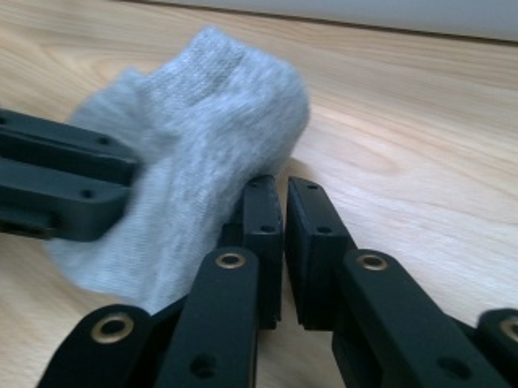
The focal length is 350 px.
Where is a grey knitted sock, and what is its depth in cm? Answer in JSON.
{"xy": [209, 117], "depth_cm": 8.9}
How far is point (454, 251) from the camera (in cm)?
10.2
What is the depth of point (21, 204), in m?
0.083
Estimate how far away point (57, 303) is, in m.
0.119
